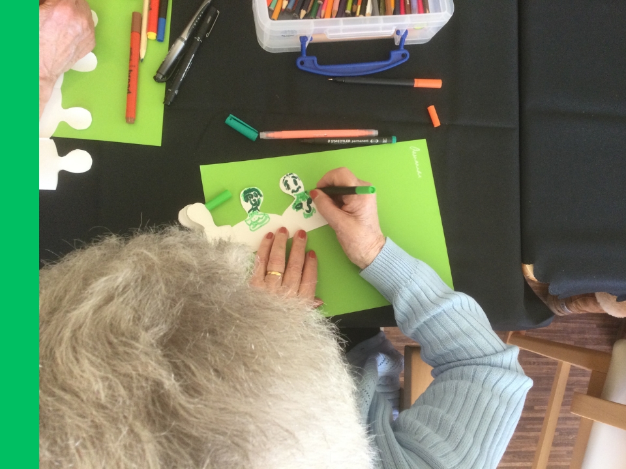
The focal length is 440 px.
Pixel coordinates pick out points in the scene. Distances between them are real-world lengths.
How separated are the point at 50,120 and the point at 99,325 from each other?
0.47m

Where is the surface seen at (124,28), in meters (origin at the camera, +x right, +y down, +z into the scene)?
(-0.31, -0.34, 0.77)

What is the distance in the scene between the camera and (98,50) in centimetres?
76

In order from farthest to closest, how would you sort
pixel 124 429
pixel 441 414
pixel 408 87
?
pixel 408 87 → pixel 441 414 → pixel 124 429

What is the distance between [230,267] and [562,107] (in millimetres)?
654

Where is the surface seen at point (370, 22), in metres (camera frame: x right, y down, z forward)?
(0.10, -0.35, 0.74)

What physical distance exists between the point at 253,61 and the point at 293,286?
393 mm

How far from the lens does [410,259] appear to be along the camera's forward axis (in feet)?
2.30

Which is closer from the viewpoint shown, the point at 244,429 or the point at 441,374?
the point at 244,429

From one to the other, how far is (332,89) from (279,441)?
576 millimetres

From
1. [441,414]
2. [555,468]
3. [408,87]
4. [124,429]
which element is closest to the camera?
[124,429]

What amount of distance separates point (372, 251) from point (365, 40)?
38 cm

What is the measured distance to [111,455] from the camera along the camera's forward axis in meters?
0.37

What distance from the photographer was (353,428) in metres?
0.47

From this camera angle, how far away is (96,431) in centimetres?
37

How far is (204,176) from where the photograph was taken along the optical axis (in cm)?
74

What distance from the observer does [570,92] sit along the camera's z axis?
2.51 feet

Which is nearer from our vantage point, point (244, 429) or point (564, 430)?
point (244, 429)

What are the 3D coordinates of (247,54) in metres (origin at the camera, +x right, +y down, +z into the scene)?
(-0.11, -0.31, 0.77)

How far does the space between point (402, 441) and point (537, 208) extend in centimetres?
45

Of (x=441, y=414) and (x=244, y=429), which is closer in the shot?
(x=244, y=429)

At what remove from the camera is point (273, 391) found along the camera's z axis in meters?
0.42

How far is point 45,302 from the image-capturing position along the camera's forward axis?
0.44 meters
